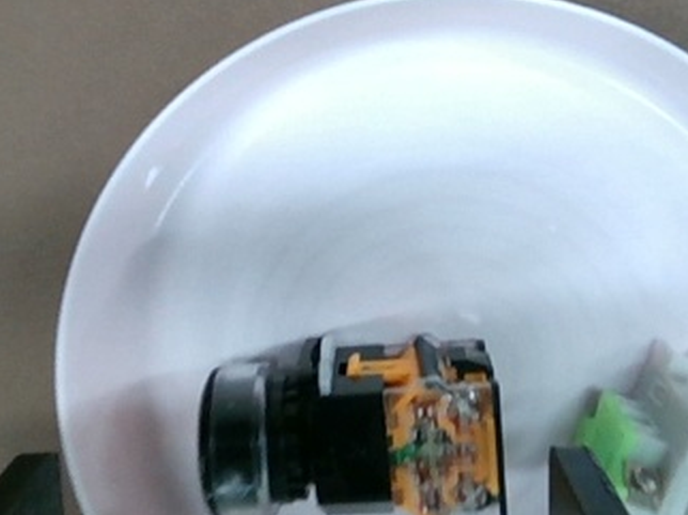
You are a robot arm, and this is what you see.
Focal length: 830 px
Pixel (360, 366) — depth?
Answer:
The camera is 19.7 cm from pixel (360, 366).
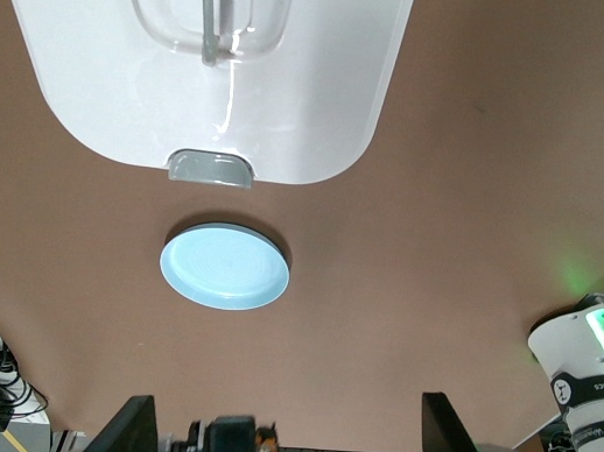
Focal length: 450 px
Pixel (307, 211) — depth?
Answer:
The camera is 60.1 cm from pixel (307, 211).
